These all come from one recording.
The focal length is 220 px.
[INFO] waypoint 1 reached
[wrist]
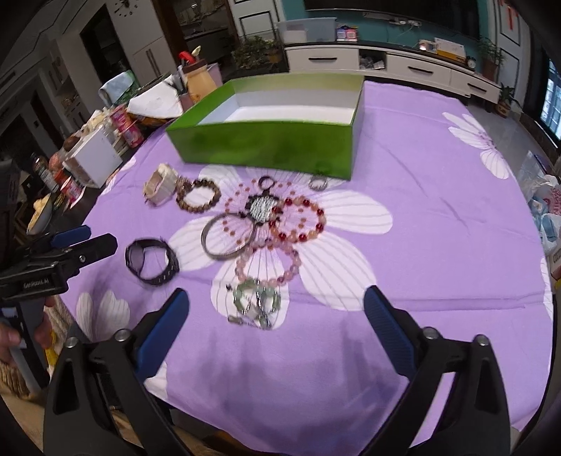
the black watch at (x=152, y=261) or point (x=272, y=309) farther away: The black watch at (x=152, y=261).
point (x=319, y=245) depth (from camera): 20.1 cm.
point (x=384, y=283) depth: 16.6 cm.
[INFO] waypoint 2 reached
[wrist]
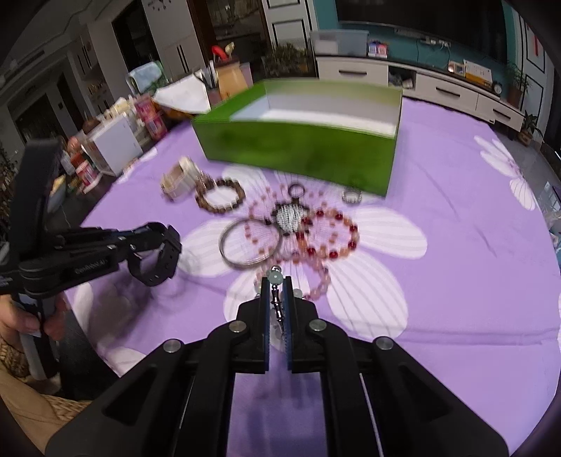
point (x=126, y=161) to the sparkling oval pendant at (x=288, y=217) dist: 45.8 cm.
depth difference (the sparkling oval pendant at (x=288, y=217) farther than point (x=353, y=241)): 3.6 cm.
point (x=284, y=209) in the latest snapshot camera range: 23.0 cm.
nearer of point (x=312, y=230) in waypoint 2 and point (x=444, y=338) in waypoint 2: Point (x=444, y=338) in waypoint 2.
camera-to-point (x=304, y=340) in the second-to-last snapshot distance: 15.4 cm.
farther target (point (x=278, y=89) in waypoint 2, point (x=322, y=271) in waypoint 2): Point (x=278, y=89) in waypoint 2.
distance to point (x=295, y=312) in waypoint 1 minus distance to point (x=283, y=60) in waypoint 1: -138.3 cm.
